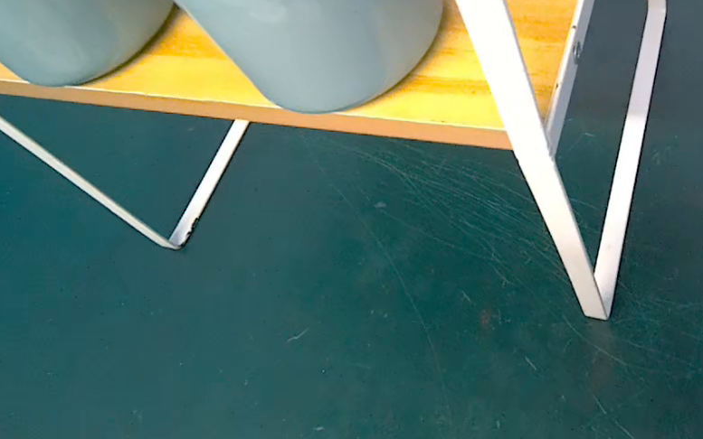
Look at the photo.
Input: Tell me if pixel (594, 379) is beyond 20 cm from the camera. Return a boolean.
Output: True
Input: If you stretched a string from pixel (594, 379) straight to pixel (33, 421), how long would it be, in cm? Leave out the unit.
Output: 33.9
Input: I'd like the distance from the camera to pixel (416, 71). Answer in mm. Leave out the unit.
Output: 212
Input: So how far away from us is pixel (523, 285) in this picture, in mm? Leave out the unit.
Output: 334
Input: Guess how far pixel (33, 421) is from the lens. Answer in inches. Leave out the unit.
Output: 17.4
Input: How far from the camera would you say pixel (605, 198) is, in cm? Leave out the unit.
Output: 33.2
